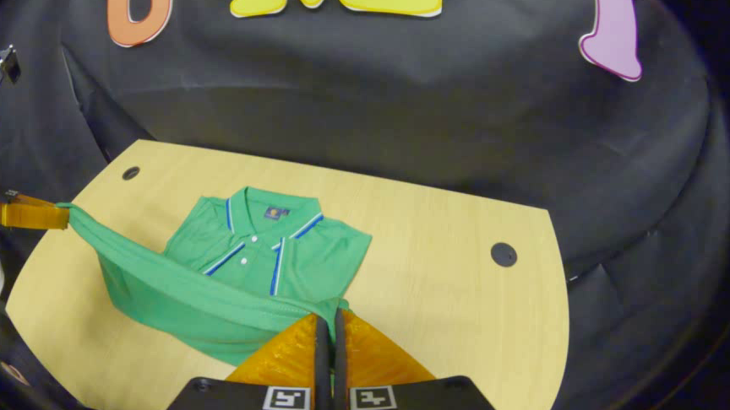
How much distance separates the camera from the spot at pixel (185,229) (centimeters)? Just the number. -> 40.9
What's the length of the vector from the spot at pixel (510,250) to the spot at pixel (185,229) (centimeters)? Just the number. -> 58.4
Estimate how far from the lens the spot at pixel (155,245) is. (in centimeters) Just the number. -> 37.3
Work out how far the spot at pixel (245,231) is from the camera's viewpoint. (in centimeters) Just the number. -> 42.0
